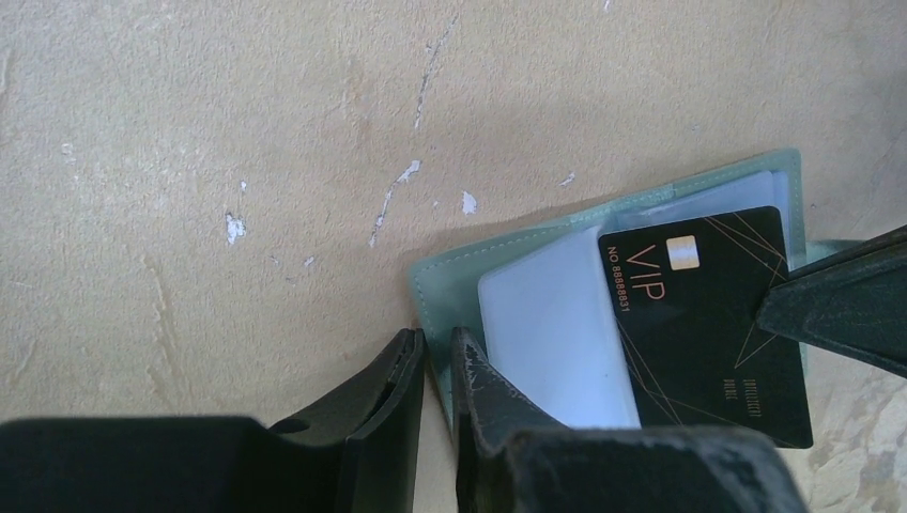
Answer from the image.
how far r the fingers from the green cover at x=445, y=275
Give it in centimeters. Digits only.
2.1

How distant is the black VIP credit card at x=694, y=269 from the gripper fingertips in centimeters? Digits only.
8.7

